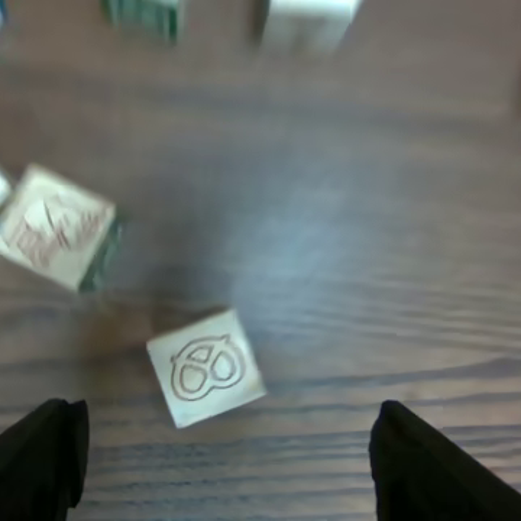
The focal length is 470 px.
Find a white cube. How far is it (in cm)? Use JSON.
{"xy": [203, 361], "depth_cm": 14.6}
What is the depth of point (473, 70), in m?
0.188
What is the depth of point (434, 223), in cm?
18.3
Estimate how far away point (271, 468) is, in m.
0.175
